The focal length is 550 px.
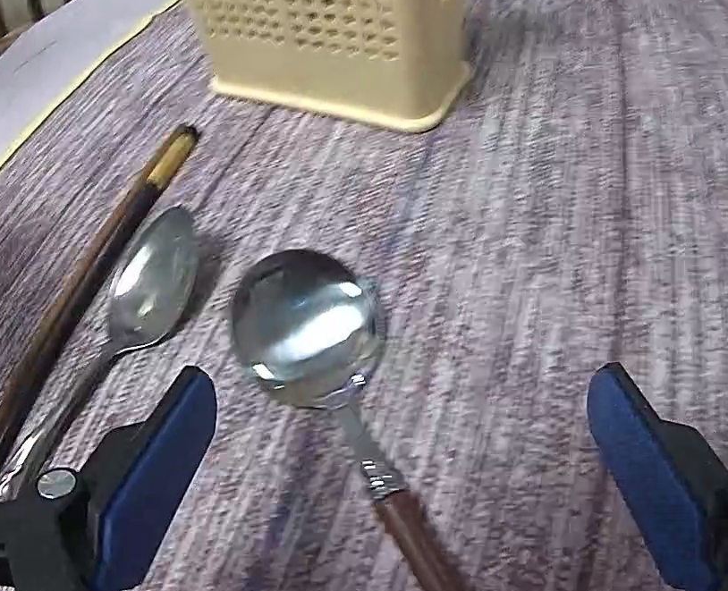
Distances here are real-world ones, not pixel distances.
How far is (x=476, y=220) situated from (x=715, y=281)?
0.09m

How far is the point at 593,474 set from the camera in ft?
0.45

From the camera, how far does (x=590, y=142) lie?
0.696 feet

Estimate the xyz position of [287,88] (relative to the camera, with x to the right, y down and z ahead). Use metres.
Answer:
(-0.037, -0.097, 0.248)

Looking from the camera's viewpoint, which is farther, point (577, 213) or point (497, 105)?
point (497, 105)

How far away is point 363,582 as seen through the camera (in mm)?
130

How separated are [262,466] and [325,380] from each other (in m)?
0.03

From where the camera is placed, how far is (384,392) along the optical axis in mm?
162

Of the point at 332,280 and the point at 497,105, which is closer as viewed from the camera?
the point at 332,280

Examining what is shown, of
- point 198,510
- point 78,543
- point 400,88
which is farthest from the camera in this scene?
point 400,88

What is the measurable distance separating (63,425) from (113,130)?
0.17 meters

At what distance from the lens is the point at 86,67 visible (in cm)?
32.3

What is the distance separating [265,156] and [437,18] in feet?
0.31

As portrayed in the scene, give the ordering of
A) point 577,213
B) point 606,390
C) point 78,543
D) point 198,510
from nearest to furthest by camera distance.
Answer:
1. point 78,543
2. point 606,390
3. point 198,510
4. point 577,213

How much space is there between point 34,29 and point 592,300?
0.50 m

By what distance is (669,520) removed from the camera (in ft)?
0.23

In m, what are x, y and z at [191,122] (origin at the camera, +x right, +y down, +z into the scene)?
(-0.088, -0.085, 0.259)

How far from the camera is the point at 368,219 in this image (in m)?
0.20

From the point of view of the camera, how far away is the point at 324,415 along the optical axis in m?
0.16

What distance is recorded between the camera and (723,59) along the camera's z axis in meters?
0.24

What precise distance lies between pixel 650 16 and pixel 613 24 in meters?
0.03

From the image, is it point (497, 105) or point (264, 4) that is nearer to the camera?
point (264, 4)

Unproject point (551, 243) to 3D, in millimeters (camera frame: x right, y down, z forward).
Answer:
(66, -17, 185)
